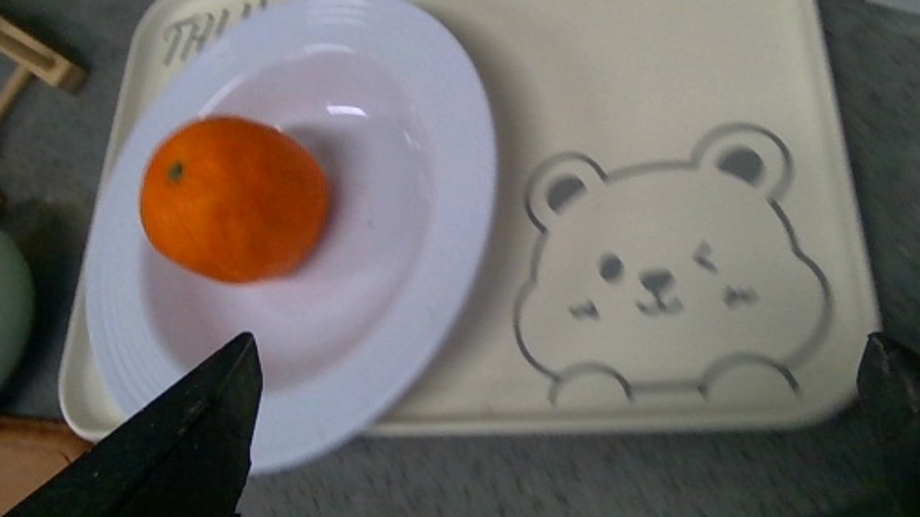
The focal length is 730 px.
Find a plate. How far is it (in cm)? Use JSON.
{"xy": [356, 72], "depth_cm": 35.8}
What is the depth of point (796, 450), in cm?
23.5
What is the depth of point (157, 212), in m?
0.300
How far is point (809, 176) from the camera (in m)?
0.262
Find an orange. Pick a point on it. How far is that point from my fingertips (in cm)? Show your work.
Where the fingertips would meet: pixel (542, 352), depth: about 10.0 cm
Orange: pixel (234, 198), depth: about 29.3 cm
Ahead = object depth - fingertip depth = 29.3 - 10.0 = 19.3 cm
Right of the fingertips: about -10.9 cm
Down from the fingertips: about -1.9 cm
Total distance = sqrt(ahead^2 + right^2 + down^2) = sqrt(19.3^2 + (-10.9)^2 + (-1.9)^2) = 22.2 cm
